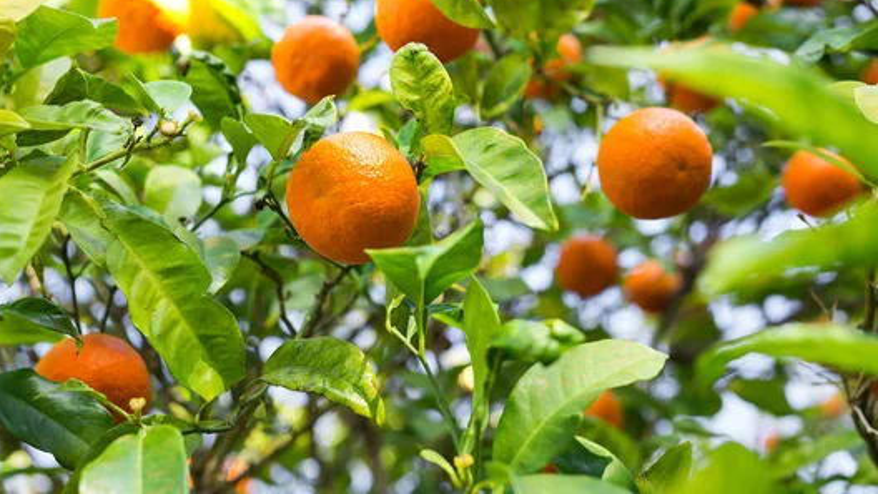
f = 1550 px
### Say how far the ripe orange located at [353, 197] is from the glossy green leaf located at [177, 306]. Tell me briefly.
About 106 mm apart.

### Can you tell how far the glossy green leaf located at [177, 306] is from the camera? Tell me briefly.
It's 796 mm away.

### From the viewpoint of this shot, is the small green leaf located at [328, 373] under 350 mm away?
no

